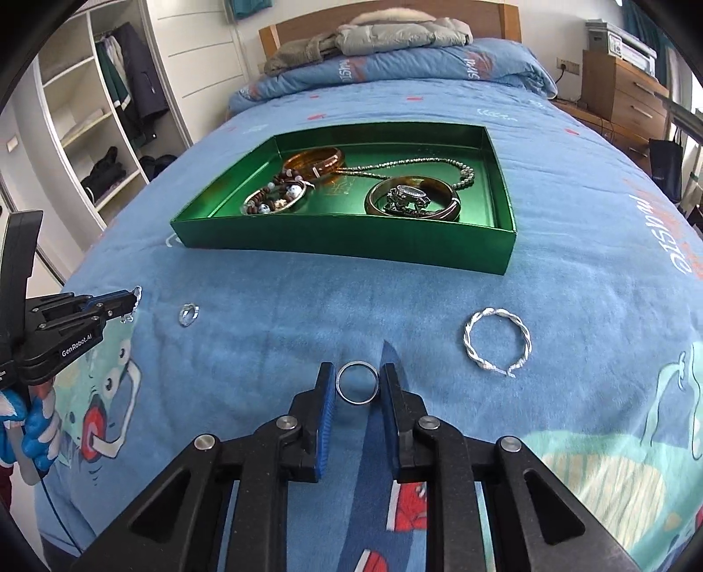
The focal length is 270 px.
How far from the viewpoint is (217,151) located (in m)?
0.504

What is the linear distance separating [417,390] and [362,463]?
43mm

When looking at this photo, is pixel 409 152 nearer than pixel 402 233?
No

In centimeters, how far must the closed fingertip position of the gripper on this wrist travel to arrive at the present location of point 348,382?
0.8

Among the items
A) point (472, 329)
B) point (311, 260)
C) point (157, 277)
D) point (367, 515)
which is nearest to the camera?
point (367, 515)

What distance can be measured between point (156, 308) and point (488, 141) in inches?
14.47

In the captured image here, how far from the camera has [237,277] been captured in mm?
196

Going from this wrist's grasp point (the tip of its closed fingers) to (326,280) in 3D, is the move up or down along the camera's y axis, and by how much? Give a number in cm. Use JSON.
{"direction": "up", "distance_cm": 4.9}

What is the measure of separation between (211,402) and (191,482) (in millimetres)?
103

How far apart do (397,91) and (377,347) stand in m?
0.790

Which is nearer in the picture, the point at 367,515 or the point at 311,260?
the point at 367,515

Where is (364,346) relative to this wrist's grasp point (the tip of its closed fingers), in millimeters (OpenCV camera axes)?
(3, -12, 13)

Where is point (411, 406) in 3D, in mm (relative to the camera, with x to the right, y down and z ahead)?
(19, 37, 88)

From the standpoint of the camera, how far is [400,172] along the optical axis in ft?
0.826

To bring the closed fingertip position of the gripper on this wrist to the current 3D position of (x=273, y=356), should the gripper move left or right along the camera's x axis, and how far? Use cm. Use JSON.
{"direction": "left", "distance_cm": 4.9}

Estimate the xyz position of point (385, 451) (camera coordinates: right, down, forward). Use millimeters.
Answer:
(12, 68, 108)

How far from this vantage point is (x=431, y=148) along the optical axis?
28.3 centimetres

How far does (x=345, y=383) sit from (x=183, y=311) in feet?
0.494

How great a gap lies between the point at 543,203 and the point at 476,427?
20.8cm

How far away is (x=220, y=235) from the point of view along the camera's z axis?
0.687ft

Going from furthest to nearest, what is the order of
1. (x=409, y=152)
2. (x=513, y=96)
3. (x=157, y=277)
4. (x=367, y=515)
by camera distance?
(x=513, y=96)
(x=409, y=152)
(x=157, y=277)
(x=367, y=515)

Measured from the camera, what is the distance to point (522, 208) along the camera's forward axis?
19.4cm

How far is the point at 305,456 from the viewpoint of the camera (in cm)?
6.7

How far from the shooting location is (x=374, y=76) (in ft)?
2.802

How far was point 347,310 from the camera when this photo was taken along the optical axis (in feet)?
0.516

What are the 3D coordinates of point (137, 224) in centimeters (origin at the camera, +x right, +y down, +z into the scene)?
(-39.8, -13.7, 35.6)

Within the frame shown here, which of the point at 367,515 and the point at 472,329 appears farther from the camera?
the point at 472,329
